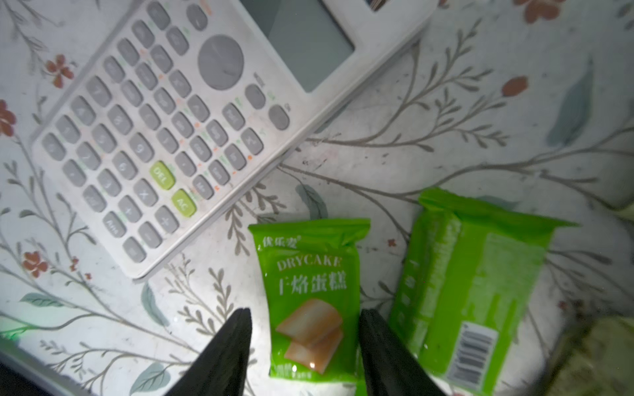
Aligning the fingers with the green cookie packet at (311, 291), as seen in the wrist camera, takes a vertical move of 13 mm up.
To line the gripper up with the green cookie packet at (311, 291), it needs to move 1 mm right.
